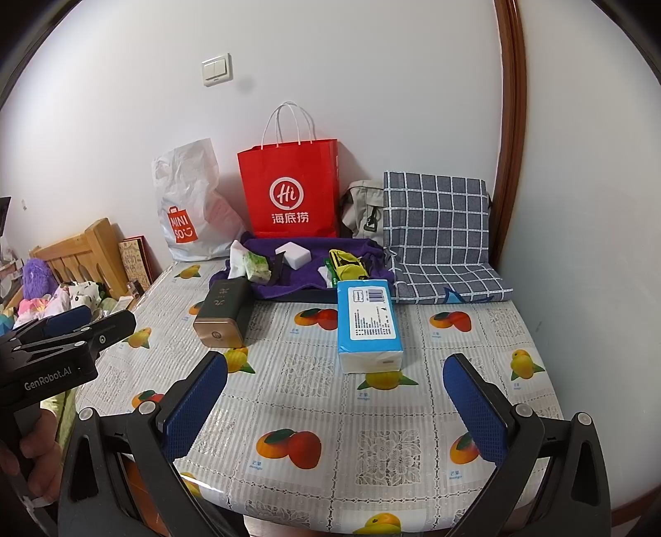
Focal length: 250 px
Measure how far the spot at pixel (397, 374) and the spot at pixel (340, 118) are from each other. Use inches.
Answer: approx. 23.7in
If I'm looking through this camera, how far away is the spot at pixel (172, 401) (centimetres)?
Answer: approx. 6.2cm
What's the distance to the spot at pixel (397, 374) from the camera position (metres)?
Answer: approx. 0.355m
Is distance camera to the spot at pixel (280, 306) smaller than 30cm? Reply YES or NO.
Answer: NO
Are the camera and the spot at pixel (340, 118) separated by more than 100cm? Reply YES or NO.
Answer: NO
